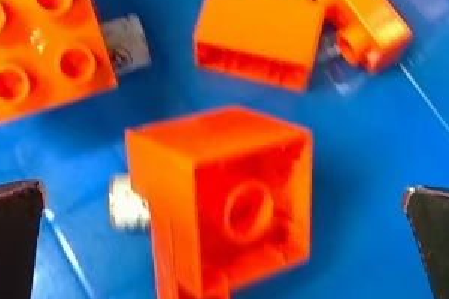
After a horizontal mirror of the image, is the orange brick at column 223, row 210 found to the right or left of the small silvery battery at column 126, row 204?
Left

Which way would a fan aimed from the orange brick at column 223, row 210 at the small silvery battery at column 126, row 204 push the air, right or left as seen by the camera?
Left

